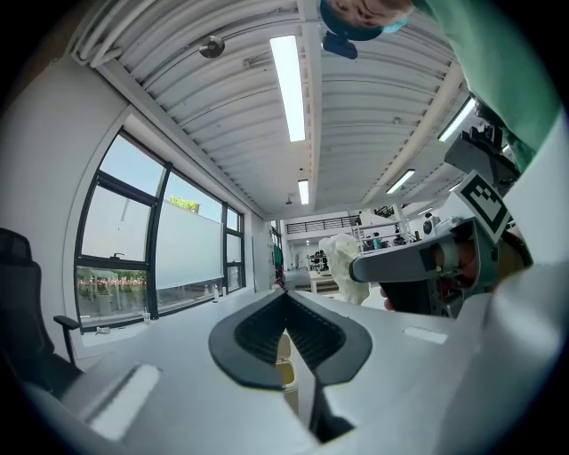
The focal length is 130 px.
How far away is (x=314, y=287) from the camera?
2.04 metres

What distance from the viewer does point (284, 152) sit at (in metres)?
2.20

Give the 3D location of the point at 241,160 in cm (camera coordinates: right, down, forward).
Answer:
(-77.8, -121.1, 228.7)

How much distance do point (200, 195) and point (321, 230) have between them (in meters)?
4.45

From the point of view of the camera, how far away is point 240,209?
12.318ft

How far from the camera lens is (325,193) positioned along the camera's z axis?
12.887 ft

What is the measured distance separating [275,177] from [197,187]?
5.401 feet

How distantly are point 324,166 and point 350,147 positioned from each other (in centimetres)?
68.0

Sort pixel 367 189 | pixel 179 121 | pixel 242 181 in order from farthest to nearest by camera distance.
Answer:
pixel 367 189
pixel 242 181
pixel 179 121

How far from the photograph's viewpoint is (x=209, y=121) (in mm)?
1406

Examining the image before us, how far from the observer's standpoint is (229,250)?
3219mm

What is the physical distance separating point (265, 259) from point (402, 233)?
4.66 metres

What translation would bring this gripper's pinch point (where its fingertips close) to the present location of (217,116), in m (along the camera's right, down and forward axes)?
(-0.877, -1.490, 1.263)

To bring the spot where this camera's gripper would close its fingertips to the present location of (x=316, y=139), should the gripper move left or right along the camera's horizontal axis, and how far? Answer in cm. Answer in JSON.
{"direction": "right", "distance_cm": 48.2}

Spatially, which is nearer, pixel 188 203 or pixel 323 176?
pixel 188 203

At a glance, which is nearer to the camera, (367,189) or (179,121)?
(179,121)

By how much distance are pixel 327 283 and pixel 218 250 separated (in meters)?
3.29

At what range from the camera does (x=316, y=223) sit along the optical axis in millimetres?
5482

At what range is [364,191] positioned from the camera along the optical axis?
3906mm

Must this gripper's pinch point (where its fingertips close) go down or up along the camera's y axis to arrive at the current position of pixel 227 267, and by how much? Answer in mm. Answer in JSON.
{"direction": "down", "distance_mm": 949}

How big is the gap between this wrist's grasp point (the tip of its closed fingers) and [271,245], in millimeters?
4132

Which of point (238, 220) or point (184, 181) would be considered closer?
point (184, 181)

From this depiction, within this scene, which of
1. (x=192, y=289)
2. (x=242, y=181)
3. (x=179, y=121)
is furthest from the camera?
(x=242, y=181)

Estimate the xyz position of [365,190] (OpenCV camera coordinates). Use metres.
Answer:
(2.659, -1.125, 3.852)

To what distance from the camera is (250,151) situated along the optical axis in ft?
6.90

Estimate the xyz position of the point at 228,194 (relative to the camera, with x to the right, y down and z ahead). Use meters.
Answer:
(-1.241, -0.715, 2.894)

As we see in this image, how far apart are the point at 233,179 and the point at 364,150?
281.3 cm
